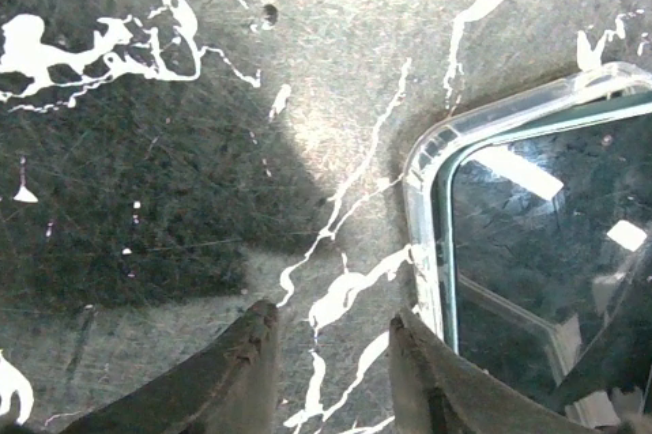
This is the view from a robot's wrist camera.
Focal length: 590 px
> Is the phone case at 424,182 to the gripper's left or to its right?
right
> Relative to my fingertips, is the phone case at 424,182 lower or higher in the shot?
higher
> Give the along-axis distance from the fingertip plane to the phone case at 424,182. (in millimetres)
25 mm
